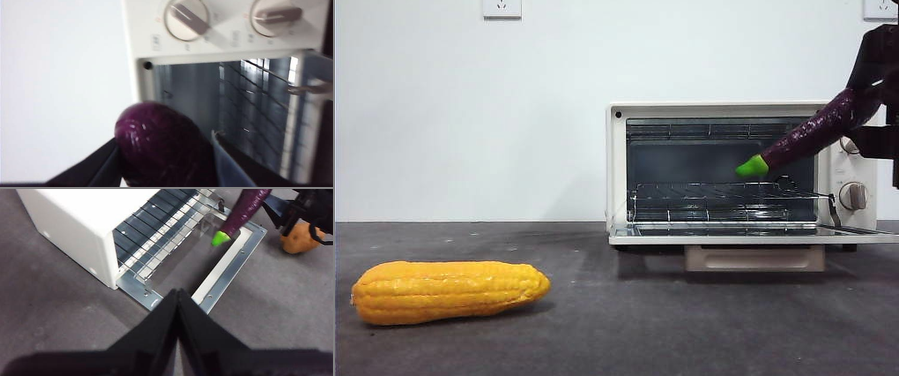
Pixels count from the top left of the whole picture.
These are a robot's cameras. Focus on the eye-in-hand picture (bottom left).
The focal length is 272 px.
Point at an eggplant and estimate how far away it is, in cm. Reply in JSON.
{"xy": [248, 204], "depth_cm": 46.1}
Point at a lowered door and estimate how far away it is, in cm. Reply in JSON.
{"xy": [233, 261], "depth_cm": 52.9}
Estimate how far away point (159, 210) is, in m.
0.59
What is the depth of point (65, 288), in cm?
51.3
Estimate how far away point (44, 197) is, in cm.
38.2
